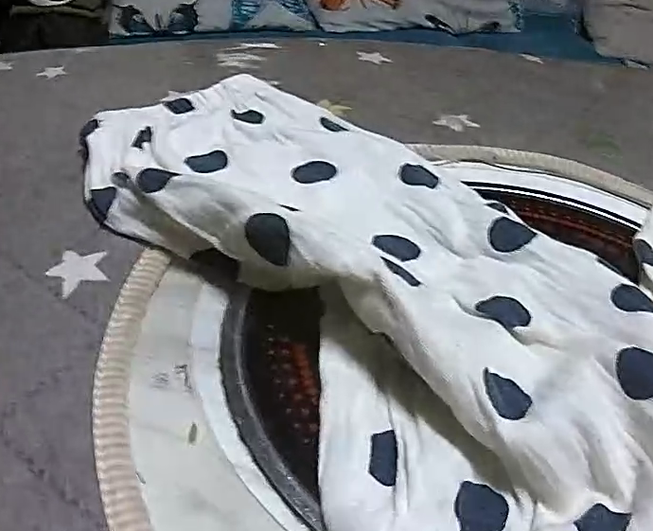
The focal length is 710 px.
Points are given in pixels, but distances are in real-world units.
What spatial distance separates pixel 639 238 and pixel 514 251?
84 millimetres

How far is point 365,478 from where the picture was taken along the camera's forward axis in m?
0.18

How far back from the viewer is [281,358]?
232mm

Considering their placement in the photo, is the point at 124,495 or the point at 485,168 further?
the point at 485,168

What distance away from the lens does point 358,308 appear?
0.23 metres

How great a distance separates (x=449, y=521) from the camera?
0.526 ft

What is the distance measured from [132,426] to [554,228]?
0.21m

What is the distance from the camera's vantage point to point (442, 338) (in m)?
0.21

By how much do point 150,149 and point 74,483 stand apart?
0.556 ft

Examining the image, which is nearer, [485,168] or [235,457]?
[235,457]

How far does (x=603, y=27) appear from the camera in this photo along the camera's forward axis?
1835 mm

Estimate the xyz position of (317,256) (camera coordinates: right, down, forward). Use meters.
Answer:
(-0.003, -0.003, 0.236)

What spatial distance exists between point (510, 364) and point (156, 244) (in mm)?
147

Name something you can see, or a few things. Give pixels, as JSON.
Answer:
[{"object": "long blue sofa", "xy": [460, 41]}]

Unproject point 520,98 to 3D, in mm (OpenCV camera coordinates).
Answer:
(124, -112, 443)

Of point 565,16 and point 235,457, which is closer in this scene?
point 235,457

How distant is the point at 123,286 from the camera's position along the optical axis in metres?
0.25

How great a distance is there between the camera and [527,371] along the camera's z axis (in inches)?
8.13
